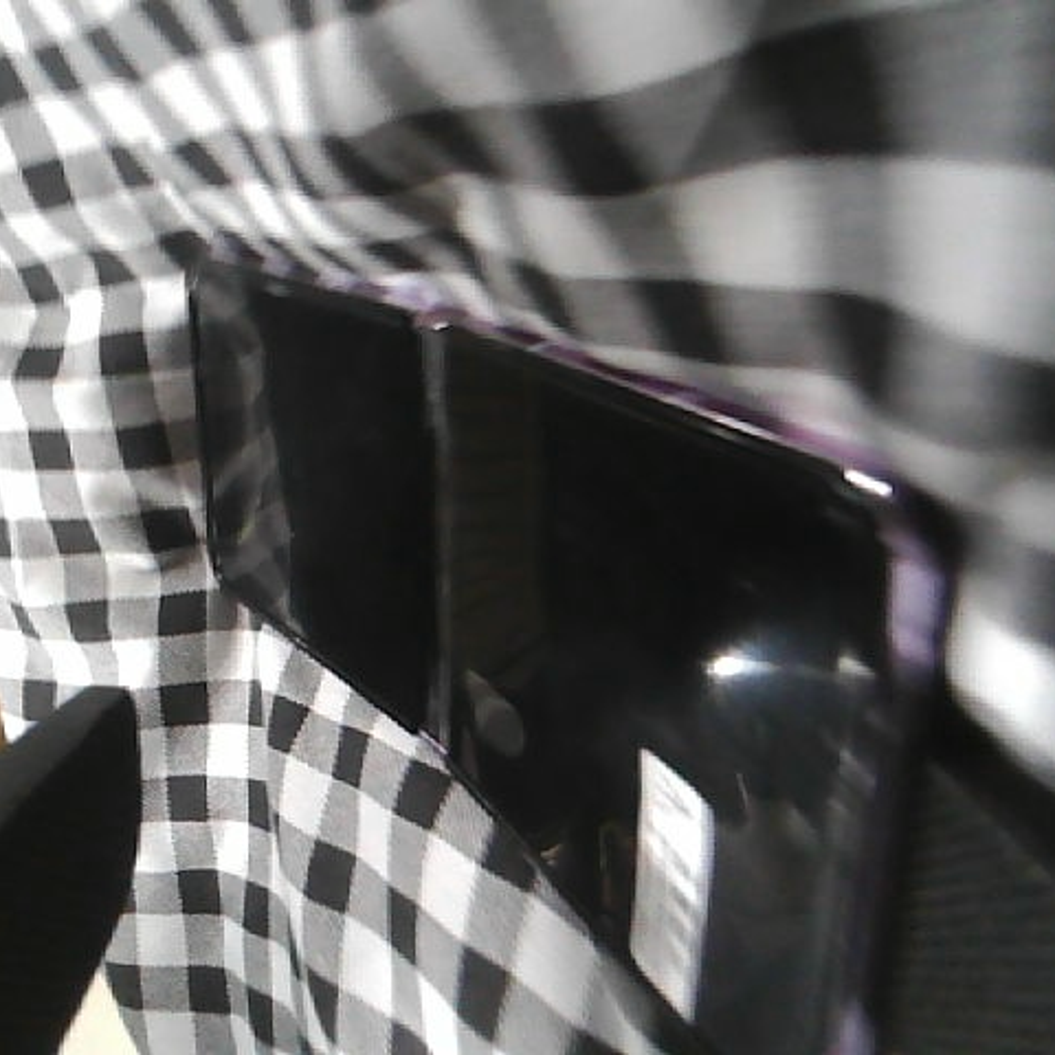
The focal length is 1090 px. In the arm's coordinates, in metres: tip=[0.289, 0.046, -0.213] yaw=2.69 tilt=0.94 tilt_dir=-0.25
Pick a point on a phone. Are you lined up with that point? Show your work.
Phone: pixel (664, 638)
Where the gripper would land, going straight down: (620, 696)
Error right in the picture ≈ 0.005 m
Error up in the picture ≈ 0.011 m
Picture right, in the arm's axes = (cos(yaw), sin(yaw)) = (cos(2.69), sin(2.69)) = (-0.900, 0.436)
Picture up, in the arm's axes = (-sin(yaw), cos(yaw)) = (-0.436, -0.900)
Move = error right × picture right + error up × picture up = 0.005 × (-0.900, 0.436) + 0.011 × (-0.436, -0.900) = (-0.009, -0.008) m
Target = tip + move = (0.289, 0.046) + (-0.009, -0.008) = (0.280, 0.038) m
Distance to move = √((-0.009)² + (-0.008)²) = 0.012 m
Lined up (within 0.02 m)? 0.012 < 0.02, so yes
